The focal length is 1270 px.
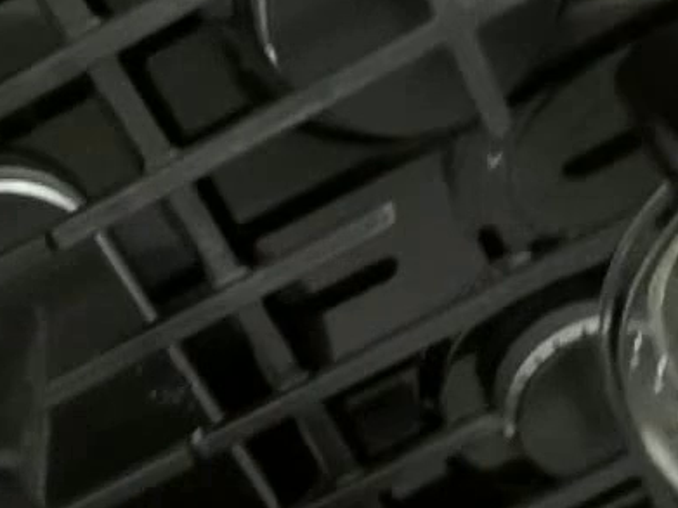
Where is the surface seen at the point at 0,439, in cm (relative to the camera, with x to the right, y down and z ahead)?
(-3.3, 1.8, 12.3)

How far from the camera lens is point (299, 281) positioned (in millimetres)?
480

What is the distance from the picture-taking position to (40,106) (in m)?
0.414

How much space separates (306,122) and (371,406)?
0.124 meters

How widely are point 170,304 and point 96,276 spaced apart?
0.094ft

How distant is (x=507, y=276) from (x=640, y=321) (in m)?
0.047

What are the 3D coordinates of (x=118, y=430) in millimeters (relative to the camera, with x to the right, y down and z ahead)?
(-82, 66, 470)

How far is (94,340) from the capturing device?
0.447 m

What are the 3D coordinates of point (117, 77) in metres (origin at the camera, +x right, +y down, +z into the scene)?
(-0.069, -0.055, 0.390)

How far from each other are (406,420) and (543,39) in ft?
0.525

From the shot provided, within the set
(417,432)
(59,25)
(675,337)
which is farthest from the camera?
(417,432)

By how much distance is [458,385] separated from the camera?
527mm

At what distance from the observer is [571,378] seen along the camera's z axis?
1.767 feet

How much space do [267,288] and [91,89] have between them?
9.1cm

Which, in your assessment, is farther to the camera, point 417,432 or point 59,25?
point 417,432

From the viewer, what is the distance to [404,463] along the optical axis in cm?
49.1

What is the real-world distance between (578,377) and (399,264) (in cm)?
9.9

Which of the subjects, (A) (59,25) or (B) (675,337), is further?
(B) (675,337)

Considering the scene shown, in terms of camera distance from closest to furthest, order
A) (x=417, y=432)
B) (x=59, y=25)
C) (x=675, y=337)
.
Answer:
(x=59, y=25) < (x=675, y=337) < (x=417, y=432)

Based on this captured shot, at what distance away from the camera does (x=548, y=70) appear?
0.473m

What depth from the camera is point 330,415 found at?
18.93 inches

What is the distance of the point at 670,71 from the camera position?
387 mm
